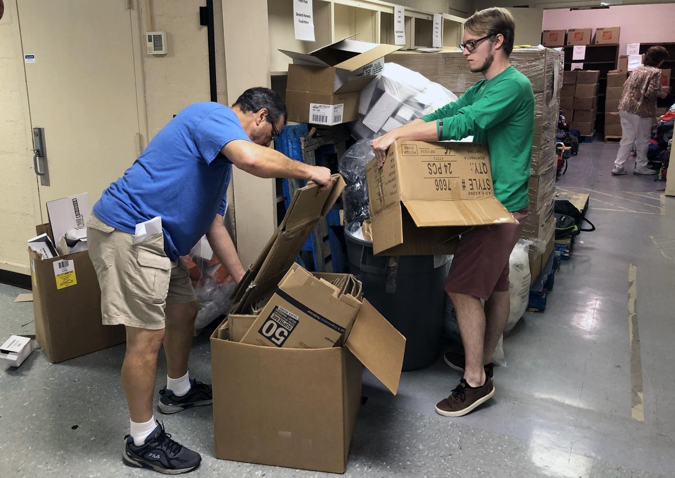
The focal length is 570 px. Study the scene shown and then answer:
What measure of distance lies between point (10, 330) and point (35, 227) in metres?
0.73

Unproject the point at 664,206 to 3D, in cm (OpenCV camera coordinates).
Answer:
(330, -33, 573)

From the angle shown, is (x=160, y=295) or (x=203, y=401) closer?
(x=160, y=295)

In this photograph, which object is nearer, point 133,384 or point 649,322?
point 133,384

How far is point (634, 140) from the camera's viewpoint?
7.32m

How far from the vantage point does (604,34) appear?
10.6 m

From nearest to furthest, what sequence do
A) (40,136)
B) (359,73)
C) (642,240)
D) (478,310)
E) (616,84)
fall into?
(478,310) → (359,73) → (40,136) → (642,240) → (616,84)

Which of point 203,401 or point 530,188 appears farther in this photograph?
point 530,188

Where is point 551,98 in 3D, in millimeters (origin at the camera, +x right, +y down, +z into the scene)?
(1198, -789, 3180)

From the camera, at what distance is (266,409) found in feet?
6.23

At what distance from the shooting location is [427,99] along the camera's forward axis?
9.37 feet

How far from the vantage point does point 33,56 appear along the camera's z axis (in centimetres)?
322

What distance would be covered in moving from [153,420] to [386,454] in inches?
33.1

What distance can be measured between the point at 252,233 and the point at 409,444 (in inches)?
51.4

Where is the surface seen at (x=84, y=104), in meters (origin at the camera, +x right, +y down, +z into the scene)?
(-1.40, -0.74, 3.14)

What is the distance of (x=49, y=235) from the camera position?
112 inches

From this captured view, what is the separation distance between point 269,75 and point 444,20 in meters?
3.05

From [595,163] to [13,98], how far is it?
7405 mm

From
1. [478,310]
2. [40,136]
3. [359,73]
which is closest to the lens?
[478,310]

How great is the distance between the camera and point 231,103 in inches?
108

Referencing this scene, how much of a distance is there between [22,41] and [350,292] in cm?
255

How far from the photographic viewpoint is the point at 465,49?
2.19 metres

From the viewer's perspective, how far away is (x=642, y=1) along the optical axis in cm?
713
